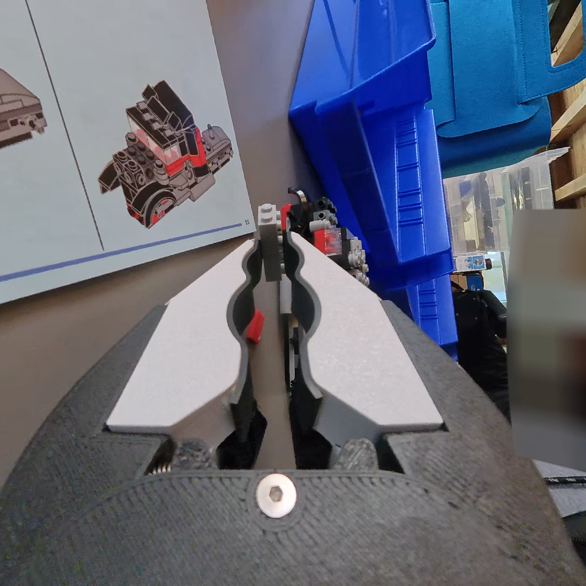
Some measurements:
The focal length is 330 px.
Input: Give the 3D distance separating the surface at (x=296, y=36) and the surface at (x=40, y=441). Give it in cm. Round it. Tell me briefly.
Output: I'd say 33 cm.
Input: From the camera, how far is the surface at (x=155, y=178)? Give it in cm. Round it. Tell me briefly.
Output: About 12 cm.
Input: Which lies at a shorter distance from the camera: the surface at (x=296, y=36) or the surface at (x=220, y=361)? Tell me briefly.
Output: The surface at (x=220, y=361), by the look of it.
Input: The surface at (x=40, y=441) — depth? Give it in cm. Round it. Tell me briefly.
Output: I'd say 6 cm.
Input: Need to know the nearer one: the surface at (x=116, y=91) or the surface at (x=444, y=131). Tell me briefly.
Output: Closer: the surface at (x=116, y=91)
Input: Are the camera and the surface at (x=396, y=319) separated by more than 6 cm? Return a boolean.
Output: true
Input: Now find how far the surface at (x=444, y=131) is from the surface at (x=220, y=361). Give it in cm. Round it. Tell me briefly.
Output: Around 60 cm, point to point.
